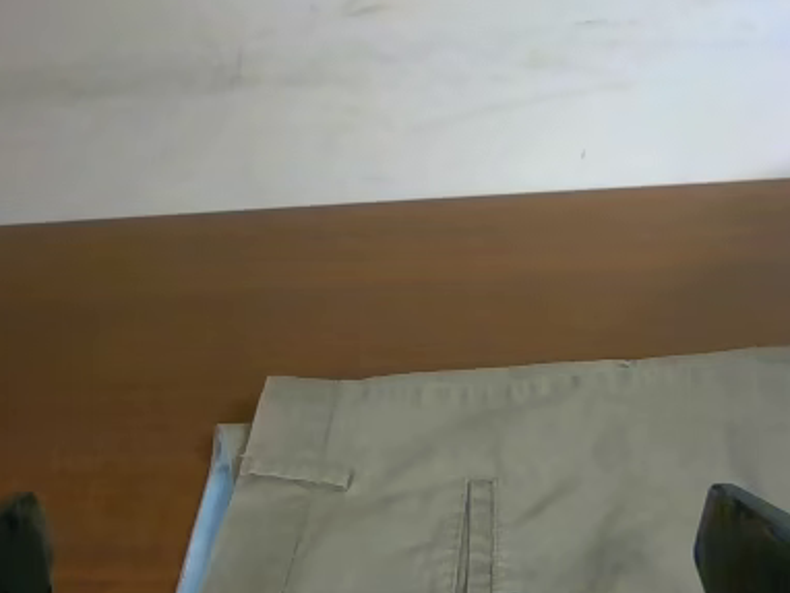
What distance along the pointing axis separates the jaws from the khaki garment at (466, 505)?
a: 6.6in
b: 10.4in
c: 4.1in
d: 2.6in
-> a
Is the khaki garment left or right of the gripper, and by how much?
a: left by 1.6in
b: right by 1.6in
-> b
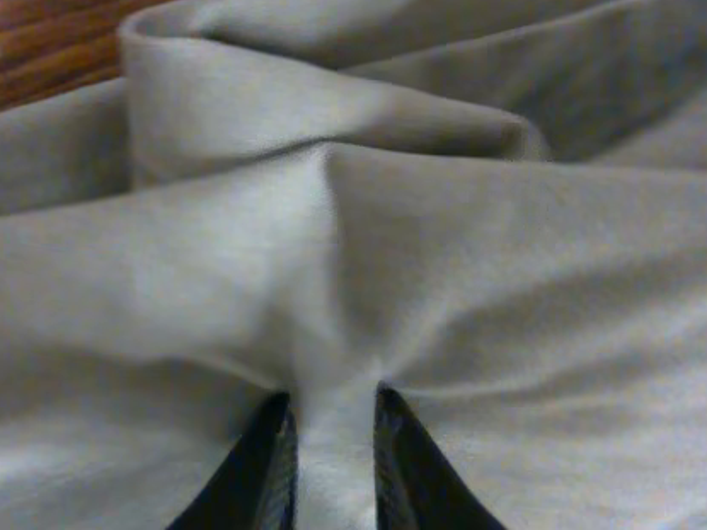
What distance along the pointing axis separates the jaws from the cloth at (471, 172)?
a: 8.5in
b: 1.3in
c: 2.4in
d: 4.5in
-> b
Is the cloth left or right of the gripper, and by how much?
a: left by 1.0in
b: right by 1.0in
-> b
